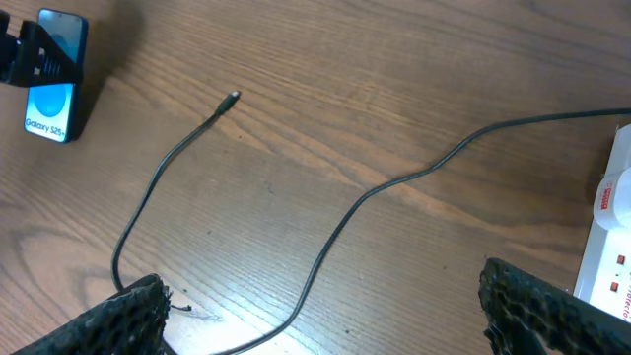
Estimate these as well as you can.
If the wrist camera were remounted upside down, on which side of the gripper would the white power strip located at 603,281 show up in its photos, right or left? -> Left
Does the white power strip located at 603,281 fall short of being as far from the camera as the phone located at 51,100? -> Yes
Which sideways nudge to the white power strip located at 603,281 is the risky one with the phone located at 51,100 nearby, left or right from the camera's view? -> Left
